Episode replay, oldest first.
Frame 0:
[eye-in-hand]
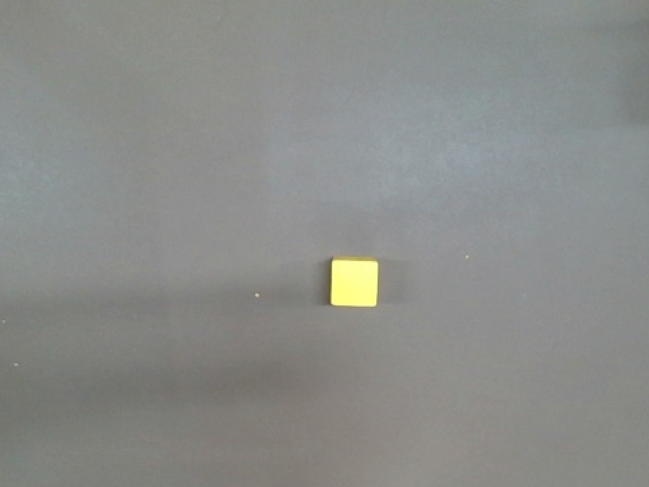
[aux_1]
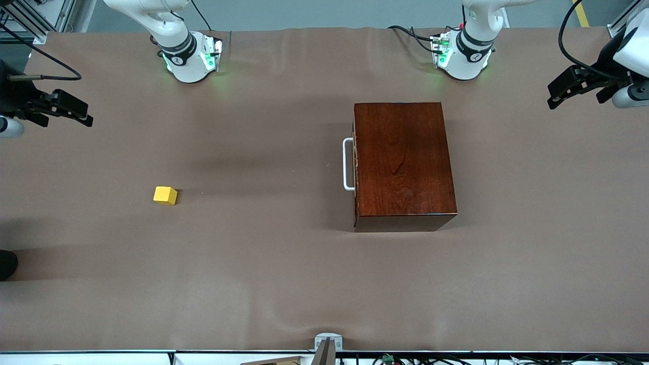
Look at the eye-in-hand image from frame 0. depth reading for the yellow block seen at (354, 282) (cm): 56
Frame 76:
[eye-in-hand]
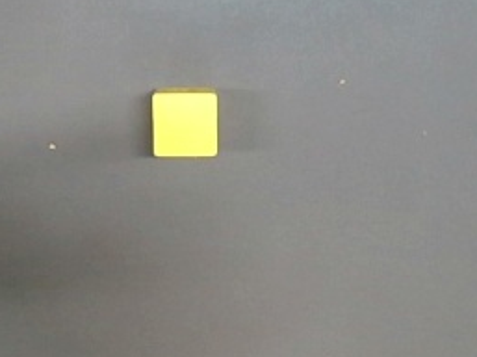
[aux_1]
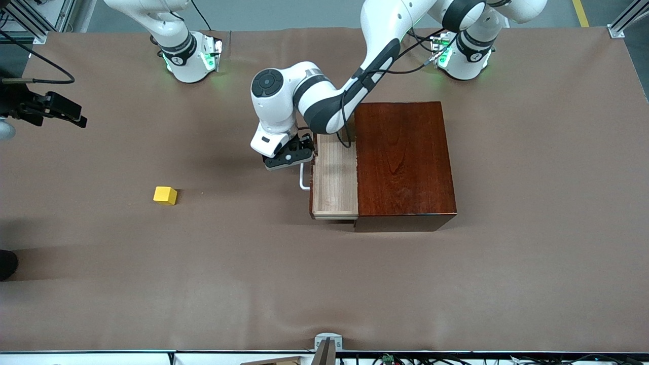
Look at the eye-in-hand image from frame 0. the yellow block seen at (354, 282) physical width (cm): 5
